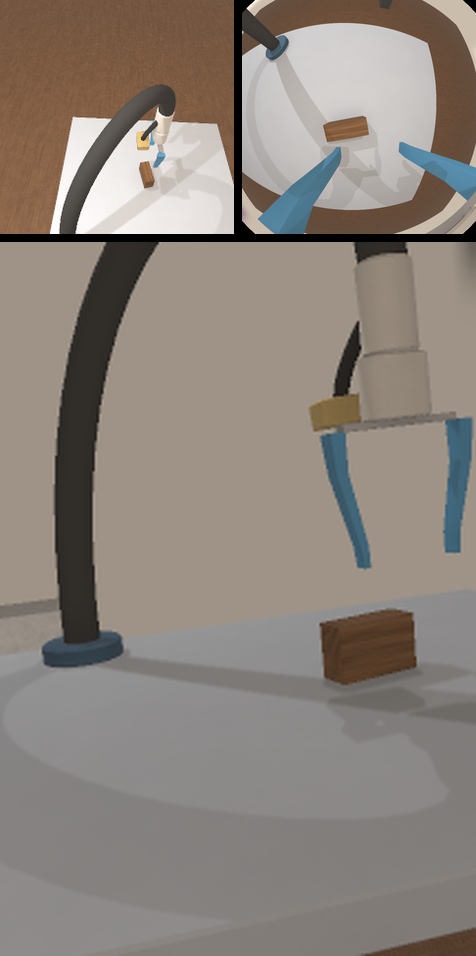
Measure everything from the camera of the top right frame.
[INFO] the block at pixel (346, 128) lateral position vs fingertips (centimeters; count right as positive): -3.6
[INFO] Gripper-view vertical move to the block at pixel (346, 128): up
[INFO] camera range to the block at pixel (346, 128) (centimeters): 16.7
